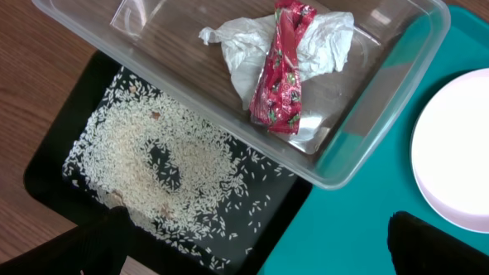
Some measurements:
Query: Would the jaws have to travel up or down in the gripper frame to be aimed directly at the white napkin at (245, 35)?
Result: In the gripper's own frame, pointing straight at the white napkin at (245, 35) requires the gripper to move up.
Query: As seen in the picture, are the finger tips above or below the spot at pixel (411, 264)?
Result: In the picture, the finger tips are above the spot at pixel (411, 264).
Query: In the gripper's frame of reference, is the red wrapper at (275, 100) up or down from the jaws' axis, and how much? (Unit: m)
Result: The TCP, moving up or down in the tool frame to center on the red wrapper at (275, 100), needs to go 0.022 m down.
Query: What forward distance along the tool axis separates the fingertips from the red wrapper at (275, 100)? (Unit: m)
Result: The approach depth from the fingertips to the red wrapper at (275, 100) is about 0.181 m.
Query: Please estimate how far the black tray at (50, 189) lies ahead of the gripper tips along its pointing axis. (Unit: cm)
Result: Measured along the approach axis, the fingertips are short of the black tray at (50, 189) by 17.3 cm.
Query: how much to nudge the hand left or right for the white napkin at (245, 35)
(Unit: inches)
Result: Compared with the fingertips, the white napkin at (245, 35) sits off to the side by 0.6 in to the left.
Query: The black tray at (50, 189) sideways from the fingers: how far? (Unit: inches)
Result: Lining my fingers up with the black tray at (50, 189) takes a sideways move of 9.6 in to the left.
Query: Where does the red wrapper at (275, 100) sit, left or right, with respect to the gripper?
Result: To grasp the red wrapper at (275, 100), the jaws have to slide right.
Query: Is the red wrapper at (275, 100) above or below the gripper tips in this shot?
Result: In the shot, the red wrapper at (275, 100) is above the gripper tips.
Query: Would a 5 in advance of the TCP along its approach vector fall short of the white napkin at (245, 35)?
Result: yes
